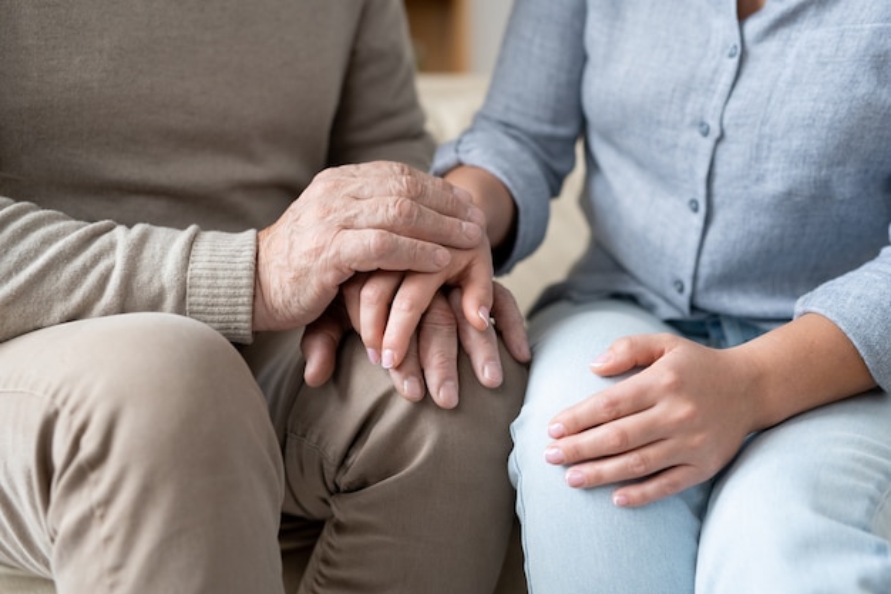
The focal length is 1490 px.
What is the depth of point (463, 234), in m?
1.319
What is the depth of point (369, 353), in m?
1.294
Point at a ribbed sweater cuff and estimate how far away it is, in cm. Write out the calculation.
Pixel: (222, 282)
Opposite edges: (221, 232), (225, 336)
Apparent size = sqrt((225 - 221)^2 + (336 - 232)^2) = 104 px
Real size ≈ 8.8 cm
Depth = focal length * real size / apparent size = 1490 * 8.8 / 104 = 126.1 cm
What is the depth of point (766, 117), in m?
1.341
